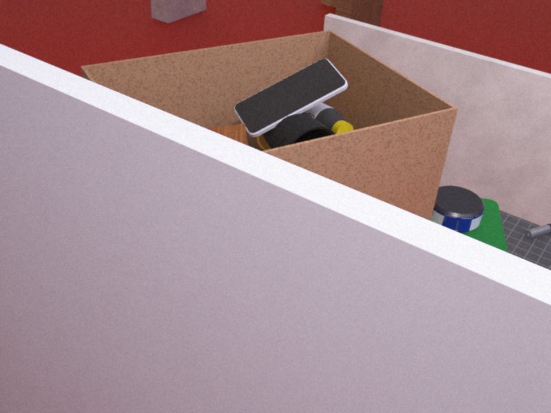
Measured from the camera, the phone at pixel (290, 97) is thirty-six inches away.
The camera sees the battery at pixel (538, 231) at a depth of thirty-eight inches.
The can at pixel (457, 208) is at a depth of thirty-eight inches.
The vector from the can at pixel (457, 208) to the battery at pixel (538, 231) has a length of five inches.
Between point (524, 350) and point (414, 77), the nearer to the camera turns out to be point (524, 350).
The depth at point (473, 374) is eleven inches.
